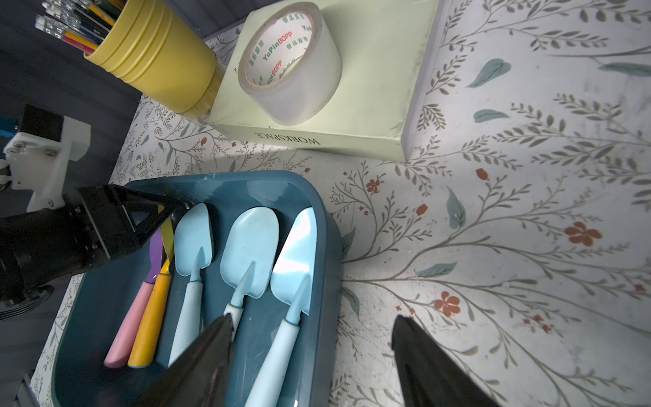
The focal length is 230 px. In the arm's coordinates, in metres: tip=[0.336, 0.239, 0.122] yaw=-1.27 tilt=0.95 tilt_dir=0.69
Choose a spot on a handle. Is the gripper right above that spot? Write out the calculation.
Handle: pixel (265, 392)
Spot straight below the gripper: (380, 315)
Offset right in the image ≈ -0.096 m
Offset up in the image ≈ -0.055 m
Image right, in the arm's axes = (cos(yaw), sin(yaw)) = (cos(-1.27), sin(-1.27)) = (0.296, -0.955)
Image up, in the arm's axes = (-sin(yaw), cos(yaw)) = (0.955, 0.296)
Move = offset right × image right + offset up × image up = -0.096 × (0.296, -0.955) + (-0.055) × (0.955, 0.296) = (-0.081, 0.075) m
Goal = tip + move = (0.336, 0.239) + (-0.081, 0.075) = (0.255, 0.314) m
Length of the move = √((-0.081)² + 0.075²) = 0.110 m
Lined up (within 0.02 m)? 0.110 ≥ 0.02, so no
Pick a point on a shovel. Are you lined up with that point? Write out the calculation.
Shovel: pixel (292, 273)
Spot straight below the gripper: (380, 315)
Offset right in the image ≈ -0.077 m
Offset up in the image ≈ 0.032 m
Image right, in the arm's axes = (cos(yaw), sin(yaw)) = (cos(-1.27), sin(-1.27)) = (0.296, -0.955)
Image up, in the arm's axes = (-sin(yaw), cos(yaw)) = (0.955, 0.296)
Move = offset right × image right + offset up × image up = -0.077 × (0.296, -0.955) + 0.032 × (0.955, 0.296) = (0.008, 0.083) m
Goal = tip + move = (0.336, 0.239) + (0.008, 0.083) = (0.344, 0.322) m
Length of the move = √(0.008² + 0.083²) = 0.083 m
Lined up (within 0.02 m)? 0.083 ≥ 0.02, so no
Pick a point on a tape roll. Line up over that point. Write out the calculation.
Tape roll: pixel (285, 61)
Spot straight below the gripper: (380, 315)
Offset right in the image ≈ -0.070 m
Offset up in the image ≈ 0.247 m
Image right, in the arm's axes = (cos(yaw), sin(yaw)) = (cos(-1.27), sin(-1.27)) = (0.296, -0.955)
Image up, in the arm's axes = (-sin(yaw), cos(yaw)) = (0.955, 0.296)
Move = offset right × image right + offset up × image up = -0.070 × (0.296, -0.955) + 0.247 × (0.955, 0.296) = (0.215, 0.140) m
Goal = tip + move = (0.336, 0.239) + (0.215, 0.140) = (0.551, 0.379) m
Length of the move = √(0.215² + 0.140²) = 0.257 m
Already lined up (within 0.02 m)? 0.257 ≥ 0.02, so no
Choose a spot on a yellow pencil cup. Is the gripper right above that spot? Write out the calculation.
Yellow pencil cup: pixel (152, 51)
Spot straight below the gripper: (380, 315)
Offset right in the image ≈ -0.214 m
Offset up in the image ≈ 0.266 m
Image right, in the arm's axes = (cos(yaw), sin(yaw)) = (cos(-1.27), sin(-1.27)) = (0.296, -0.955)
Image up, in the arm's axes = (-sin(yaw), cos(yaw)) = (0.955, 0.296)
Move = offset right × image right + offset up × image up = -0.214 × (0.296, -0.955) + 0.266 × (0.955, 0.296) = (0.191, 0.283) m
Goal = tip + move = (0.336, 0.239) + (0.191, 0.283) = (0.527, 0.522) m
Length of the move = √(0.191² + 0.283²) = 0.341 m
Lined up (within 0.02 m)? 0.341 ≥ 0.02, so no
